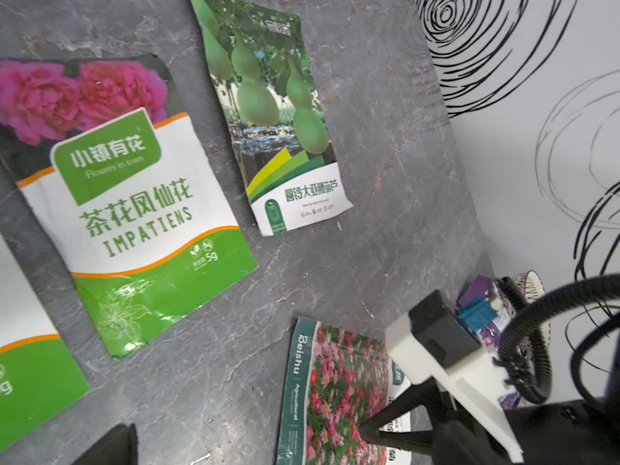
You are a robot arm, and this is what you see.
What is the Euclidean distance from the gripper fingertips to the pink-flower packet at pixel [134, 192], in inches? No need to be exact. Digits only. Answer: 6
